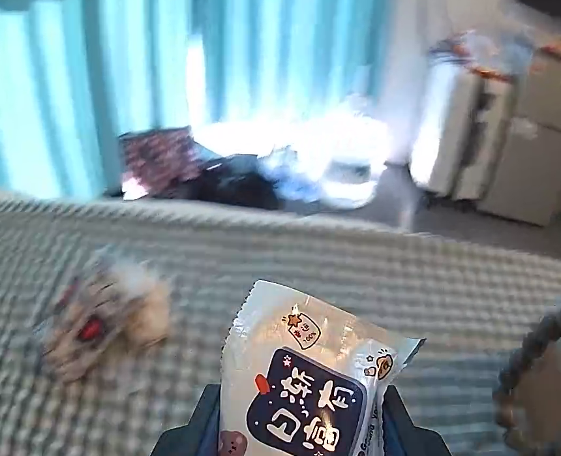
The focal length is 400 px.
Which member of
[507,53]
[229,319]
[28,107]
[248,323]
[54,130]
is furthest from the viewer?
[507,53]

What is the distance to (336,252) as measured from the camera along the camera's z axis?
446mm

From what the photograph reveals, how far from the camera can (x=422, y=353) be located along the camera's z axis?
35.0cm

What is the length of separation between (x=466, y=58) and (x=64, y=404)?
1662 millimetres

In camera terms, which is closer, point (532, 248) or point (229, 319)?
point (229, 319)

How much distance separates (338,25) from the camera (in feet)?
5.723

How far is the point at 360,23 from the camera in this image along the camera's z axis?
1.711 m

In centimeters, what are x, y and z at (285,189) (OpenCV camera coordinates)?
(1.9, -15.6, 162.5)

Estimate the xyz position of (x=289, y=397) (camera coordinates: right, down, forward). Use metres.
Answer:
(0.002, 0.047, 0.105)

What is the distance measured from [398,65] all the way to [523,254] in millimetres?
1514

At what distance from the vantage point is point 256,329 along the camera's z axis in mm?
119

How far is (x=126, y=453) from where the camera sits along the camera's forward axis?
0.266 metres

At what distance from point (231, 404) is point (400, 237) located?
392 mm

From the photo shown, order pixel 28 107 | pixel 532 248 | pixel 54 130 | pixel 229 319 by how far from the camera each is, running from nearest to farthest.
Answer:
pixel 229 319 → pixel 28 107 → pixel 54 130 → pixel 532 248

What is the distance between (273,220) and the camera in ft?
1.561

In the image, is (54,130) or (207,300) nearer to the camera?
(207,300)

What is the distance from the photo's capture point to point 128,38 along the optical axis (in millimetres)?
1339

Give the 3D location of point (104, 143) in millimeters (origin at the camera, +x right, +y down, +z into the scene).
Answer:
(-610, -311, 1298)

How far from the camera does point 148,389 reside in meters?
0.314

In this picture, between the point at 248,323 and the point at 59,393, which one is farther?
the point at 59,393

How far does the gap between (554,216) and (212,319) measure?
2005mm

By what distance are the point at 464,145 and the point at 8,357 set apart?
161.4cm

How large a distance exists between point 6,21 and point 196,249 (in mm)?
775
